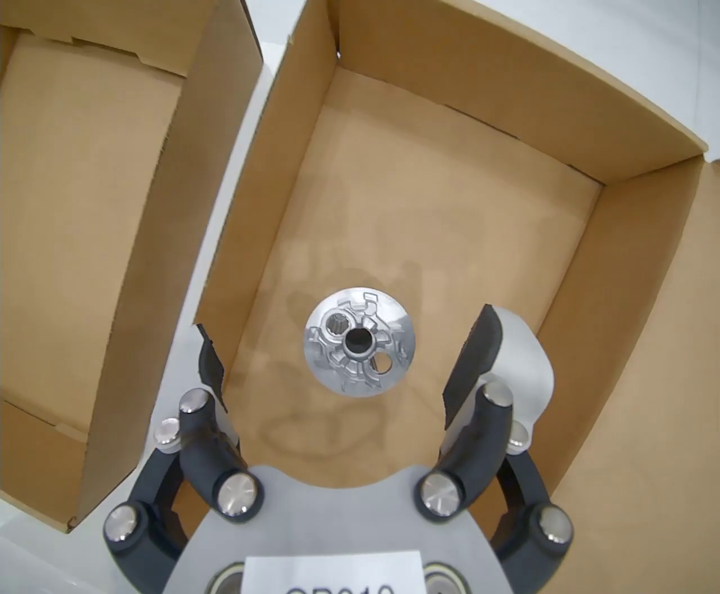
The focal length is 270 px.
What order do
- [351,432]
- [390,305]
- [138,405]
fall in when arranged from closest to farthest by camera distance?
[390,305] → [138,405] → [351,432]

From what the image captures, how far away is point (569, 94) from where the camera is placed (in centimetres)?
13.4

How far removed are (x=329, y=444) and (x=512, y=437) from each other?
18.1 centimetres

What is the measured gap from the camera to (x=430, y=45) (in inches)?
5.54

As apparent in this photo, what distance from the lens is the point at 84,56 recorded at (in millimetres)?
180

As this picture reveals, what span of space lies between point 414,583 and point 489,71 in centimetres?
20.8

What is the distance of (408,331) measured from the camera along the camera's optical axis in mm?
143

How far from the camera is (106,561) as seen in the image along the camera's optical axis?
9.15 inches

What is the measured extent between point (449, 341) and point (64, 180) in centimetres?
31.8

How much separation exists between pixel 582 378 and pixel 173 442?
0.223m

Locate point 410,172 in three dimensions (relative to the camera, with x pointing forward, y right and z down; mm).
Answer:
(191, 40, -83)

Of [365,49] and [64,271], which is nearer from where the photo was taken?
[365,49]

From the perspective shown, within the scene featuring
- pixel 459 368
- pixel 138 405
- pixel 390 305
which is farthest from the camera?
pixel 138 405

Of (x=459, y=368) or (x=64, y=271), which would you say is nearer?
(x=459, y=368)

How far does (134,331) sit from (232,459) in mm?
120

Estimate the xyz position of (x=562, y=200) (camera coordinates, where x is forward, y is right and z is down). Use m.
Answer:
(0.191, 0.153, -0.065)

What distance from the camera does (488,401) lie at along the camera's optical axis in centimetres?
7.3

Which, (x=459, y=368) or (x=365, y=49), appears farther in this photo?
(x=365, y=49)

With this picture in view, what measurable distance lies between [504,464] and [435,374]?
135 millimetres

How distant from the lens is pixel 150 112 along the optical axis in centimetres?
18.6

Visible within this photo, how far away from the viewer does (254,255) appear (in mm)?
173

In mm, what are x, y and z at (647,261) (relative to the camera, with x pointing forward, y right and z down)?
(153, 179, -17)

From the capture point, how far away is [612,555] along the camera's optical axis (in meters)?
0.160
